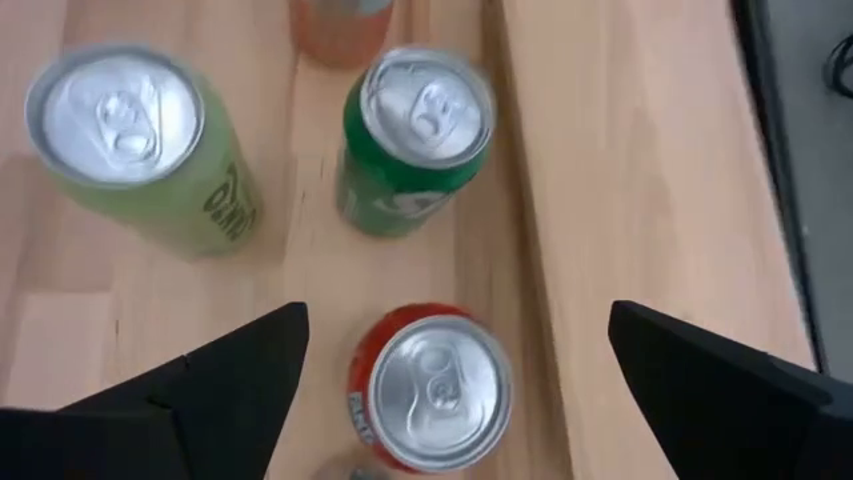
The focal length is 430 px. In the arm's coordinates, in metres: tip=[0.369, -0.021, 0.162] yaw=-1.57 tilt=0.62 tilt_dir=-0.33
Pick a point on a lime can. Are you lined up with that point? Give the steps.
Lime can: pixel (125, 134)
Spot straight below the gripper: (421, 323)
Gap right in the picture: about -0.105 m
Gap up in the picture: about 0.062 m
Picture right, in the arm's axes = (cos(yaw), sin(yaw)) = (cos(-1.57), sin(-1.57)) = (0.001, -1.000)
Picture up, in the arm's axes = (-sin(yaw), cos(yaw)) = (1.000, 0.001)
Move = gap right * picture right + gap up * picture up = -0.105 * (0.001, -1.000) + 0.062 * (1.000, 0.001) = (0.062, 0.105) m
Target = tip + move = (0.369, -0.021) + (0.062, 0.105) = (0.431, 0.084) m
Length of the move = sqrt(0.062^2 + 0.105^2) = 0.122 m
Lined up (within 0.02 m)? 0.122 >= 0.02, so no
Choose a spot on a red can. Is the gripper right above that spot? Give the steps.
Red can: pixel (432, 392)
Spot straight below the gripper: (421, 323)
Gap right in the picture: about 0.004 m
Gap up in the picture: about -0.024 m
Picture right, in the arm's axes = (cos(yaw), sin(yaw)) = (cos(-1.57), sin(-1.57)) = (0.001, -1.000)
Picture up, in the arm's axes = (-sin(yaw), cos(yaw)) = (1.000, 0.001)
Move = gap right * picture right + gap up * picture up = 0.004 * (0.001, -1.000) + (-0.024) * (1.000, 0.001) = (-0.024, -0.004) m
Target = tip + move = (0.369, -0.021) + (-0.024, -0.004) = (0.345, -0.025) m
Length of the move = sqrt((-0.024)^2 + (-0.004)^2) = 0.024 m
Lined up (within 0.02 m)? 0.024 >= 0.02, so no
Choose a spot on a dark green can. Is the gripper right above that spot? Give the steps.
Dark green can: pixel (420, 127)
Spot straight below the gripper: (421, 323)
Gap right in the picture: about -0.002 m
Gap up in the picture: about 0.076 m
Picture right, in the arm's axes = (cos(yaw), sin(yaw)) = (cos(-1.57), sin(-1.57)) = (0.001, -1.000)
Picture up, in the arm's axes = (-sin(yaw), cos(yaw)) = (1.000, 0.001)
Move = gap right * picture right + gap up * picture up = -0.002 * (0.001, -1.000) + 0.076 * (1.000, 0.001) = (0.076, 0.002) m
Target = tip + move = (0.369, -0.021) + (0.076, 0.002) = (0.445, -0.019) m
Length of the move = sqrt(0.076^2 + 0.002^2) = 0.076 m
Lined up (within 0.02 m)? 0.076 >= 0.02, so no
